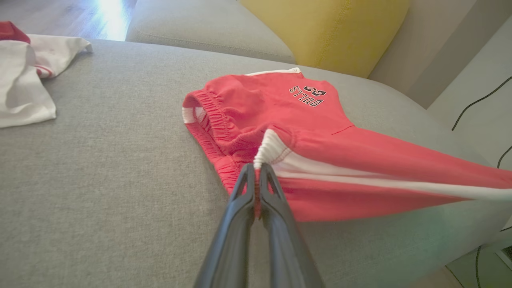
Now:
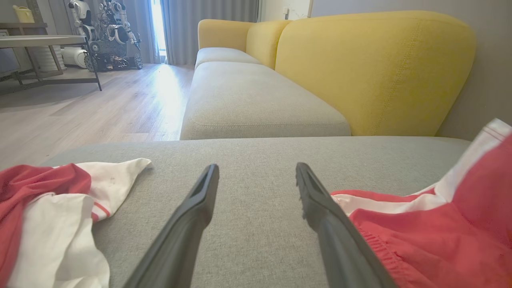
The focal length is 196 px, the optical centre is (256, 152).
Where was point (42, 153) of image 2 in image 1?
out of view
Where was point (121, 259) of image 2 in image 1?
[65, 101]
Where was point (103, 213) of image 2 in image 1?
[46, 71]
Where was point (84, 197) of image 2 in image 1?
[27, 45]
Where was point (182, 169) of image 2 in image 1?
[122, 55]
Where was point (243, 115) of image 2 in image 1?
[192, 32]
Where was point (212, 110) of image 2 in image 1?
[159, 22]
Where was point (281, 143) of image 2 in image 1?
[223, 53]
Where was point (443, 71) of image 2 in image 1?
[379, 18]
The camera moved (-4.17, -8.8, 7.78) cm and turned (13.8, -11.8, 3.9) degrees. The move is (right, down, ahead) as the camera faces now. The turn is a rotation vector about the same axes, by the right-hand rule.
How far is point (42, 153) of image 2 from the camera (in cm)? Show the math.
Same point in image 1: out of view, so can't triangulate
Depth ≈ 91.7 cm
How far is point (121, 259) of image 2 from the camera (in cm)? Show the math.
Same point in image 1: (65, 101)
Lens distortion: too large to triangulate
Depth ≈ 17.9 cm
